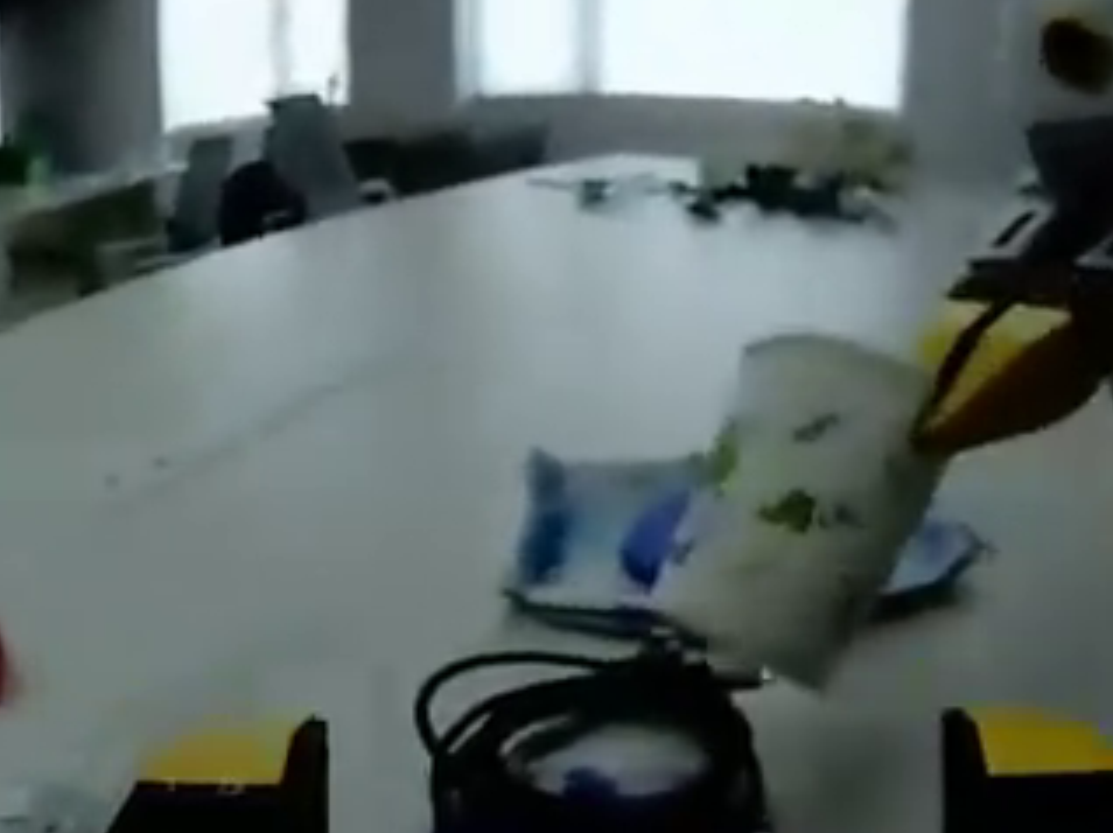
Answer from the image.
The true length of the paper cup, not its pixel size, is 3.2 inches.
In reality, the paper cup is 2.1 inches wide.
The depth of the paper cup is 6.8 inches.
